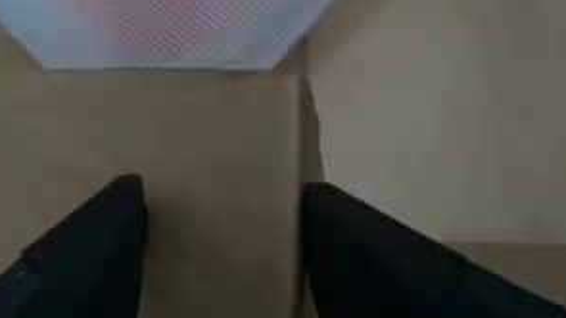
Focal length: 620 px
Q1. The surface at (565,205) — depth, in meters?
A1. Close to 0.26 m.

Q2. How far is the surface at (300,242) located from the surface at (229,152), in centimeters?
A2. It comes to 2 cm.

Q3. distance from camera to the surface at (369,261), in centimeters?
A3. It's about 8 cm away.

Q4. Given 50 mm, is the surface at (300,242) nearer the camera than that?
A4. No

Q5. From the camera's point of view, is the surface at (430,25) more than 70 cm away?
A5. No

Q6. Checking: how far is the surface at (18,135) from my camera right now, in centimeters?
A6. Estimated at 12 cm.

